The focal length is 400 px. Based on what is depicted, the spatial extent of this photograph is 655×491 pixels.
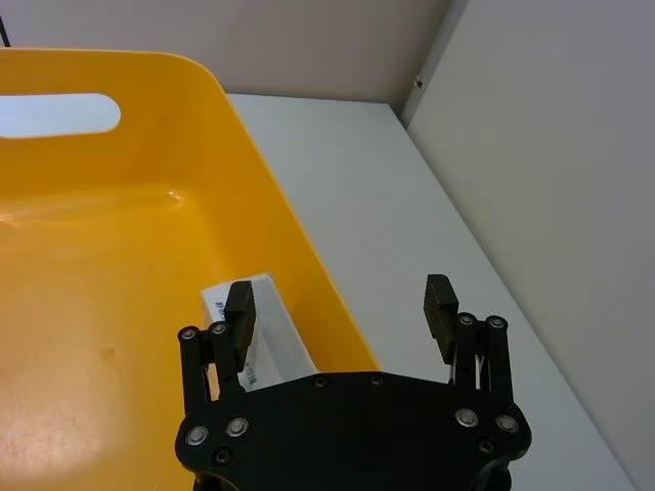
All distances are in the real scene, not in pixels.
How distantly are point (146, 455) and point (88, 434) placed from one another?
0.035 m

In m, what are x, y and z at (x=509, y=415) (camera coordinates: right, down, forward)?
(0.049, 0.047, 0.109)

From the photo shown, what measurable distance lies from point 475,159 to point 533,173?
0.077 metres

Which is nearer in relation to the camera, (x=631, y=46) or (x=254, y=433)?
(x=254, y=433)

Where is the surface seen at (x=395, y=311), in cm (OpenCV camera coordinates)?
(5.7, 5.8, 35.0)

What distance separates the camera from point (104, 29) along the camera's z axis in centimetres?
36.9

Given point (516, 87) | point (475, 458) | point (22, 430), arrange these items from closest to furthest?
point (475, 458) < point (22, 430) < point (516, 87)

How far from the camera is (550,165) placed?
37.3 centimetres

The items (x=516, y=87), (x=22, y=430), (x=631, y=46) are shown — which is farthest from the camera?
(x=516, y=87)

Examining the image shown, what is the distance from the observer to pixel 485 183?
1.449 ft

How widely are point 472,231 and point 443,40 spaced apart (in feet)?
0.755

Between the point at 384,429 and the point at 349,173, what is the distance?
35.8cm

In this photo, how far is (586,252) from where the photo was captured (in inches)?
13.70

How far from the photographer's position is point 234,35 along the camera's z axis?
1.307ft

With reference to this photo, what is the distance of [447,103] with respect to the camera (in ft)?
1.587

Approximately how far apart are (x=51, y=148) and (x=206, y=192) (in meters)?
0.111

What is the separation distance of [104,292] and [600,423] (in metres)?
0.420

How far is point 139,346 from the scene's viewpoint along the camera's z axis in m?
0.265

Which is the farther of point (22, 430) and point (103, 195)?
point (103, 195)

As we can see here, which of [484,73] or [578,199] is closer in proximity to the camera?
[578,199]

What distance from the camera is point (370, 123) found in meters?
0.512

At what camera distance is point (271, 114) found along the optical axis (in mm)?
450

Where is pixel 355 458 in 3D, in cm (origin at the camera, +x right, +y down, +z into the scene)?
(0.7, 5.3, 9.9)
